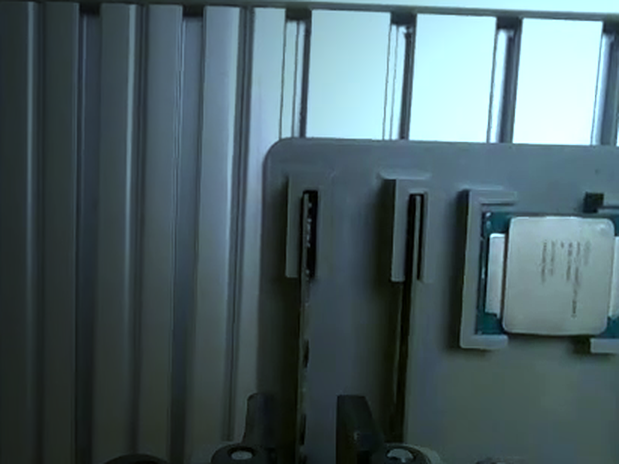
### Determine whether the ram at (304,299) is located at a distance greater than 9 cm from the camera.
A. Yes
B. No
A

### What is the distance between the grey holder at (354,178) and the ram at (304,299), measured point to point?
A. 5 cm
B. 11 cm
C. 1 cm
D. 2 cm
A

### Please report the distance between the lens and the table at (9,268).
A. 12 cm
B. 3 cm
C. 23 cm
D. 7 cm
C

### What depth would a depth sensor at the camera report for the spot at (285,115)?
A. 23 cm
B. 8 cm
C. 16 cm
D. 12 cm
A

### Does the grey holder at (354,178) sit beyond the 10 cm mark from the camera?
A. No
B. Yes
B

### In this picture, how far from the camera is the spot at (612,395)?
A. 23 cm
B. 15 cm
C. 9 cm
A

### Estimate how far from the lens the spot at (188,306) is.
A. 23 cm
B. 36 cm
A

